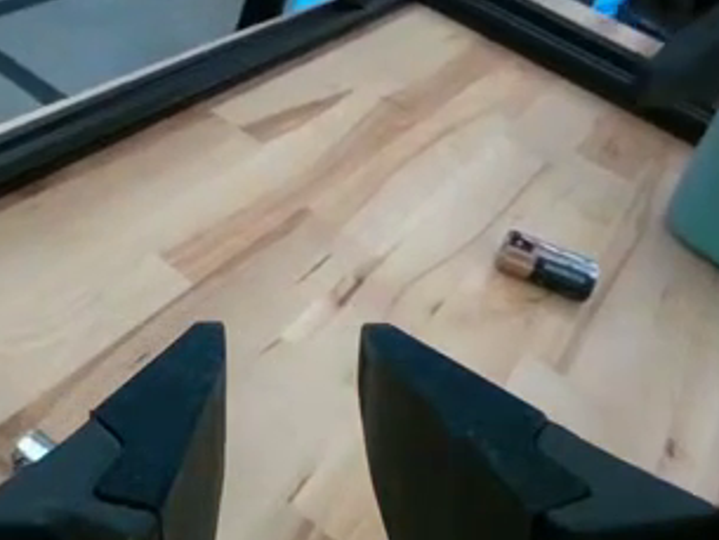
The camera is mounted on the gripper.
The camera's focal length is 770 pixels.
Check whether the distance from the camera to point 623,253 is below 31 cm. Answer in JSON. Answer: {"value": false}
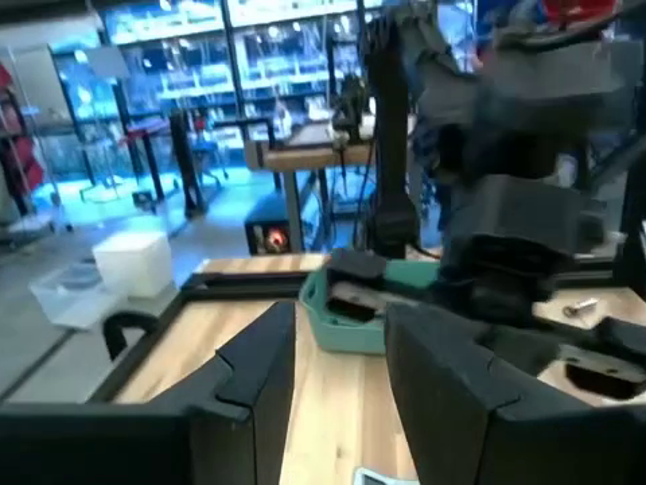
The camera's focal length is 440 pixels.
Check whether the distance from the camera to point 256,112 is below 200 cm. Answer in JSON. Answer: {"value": false}
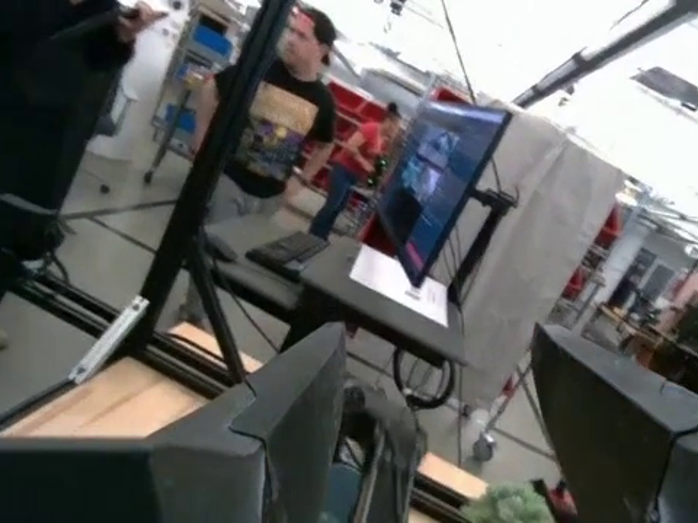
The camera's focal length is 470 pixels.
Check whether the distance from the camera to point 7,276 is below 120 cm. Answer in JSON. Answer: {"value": true}
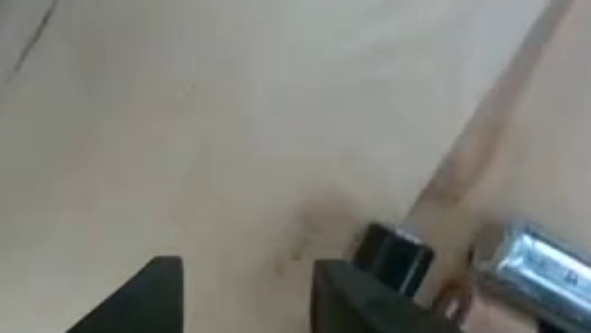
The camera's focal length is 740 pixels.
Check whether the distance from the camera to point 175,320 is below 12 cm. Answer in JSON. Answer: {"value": true}
